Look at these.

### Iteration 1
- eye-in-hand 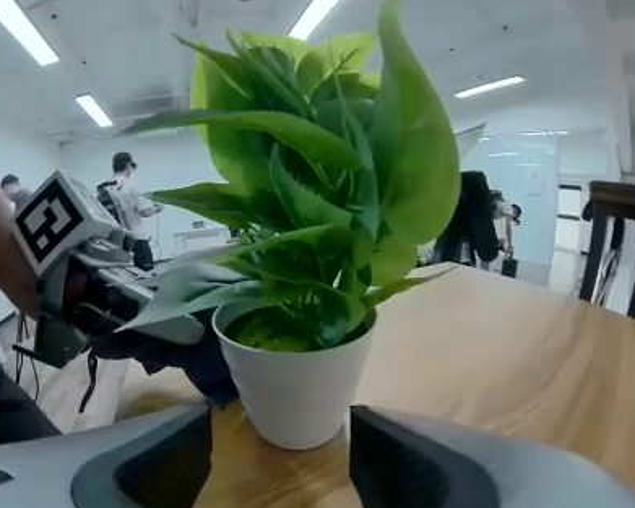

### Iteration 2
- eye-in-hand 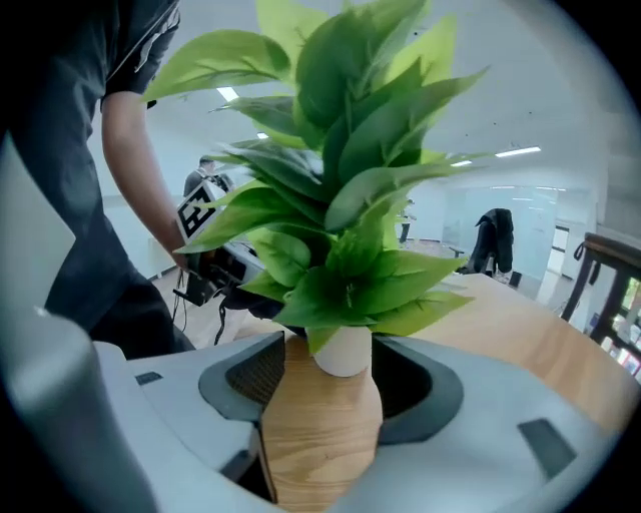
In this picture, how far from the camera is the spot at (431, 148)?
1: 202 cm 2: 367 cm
2
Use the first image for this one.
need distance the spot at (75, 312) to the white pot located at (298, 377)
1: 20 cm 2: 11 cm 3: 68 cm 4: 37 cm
1
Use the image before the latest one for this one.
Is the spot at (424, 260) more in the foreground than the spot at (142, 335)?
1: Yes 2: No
2
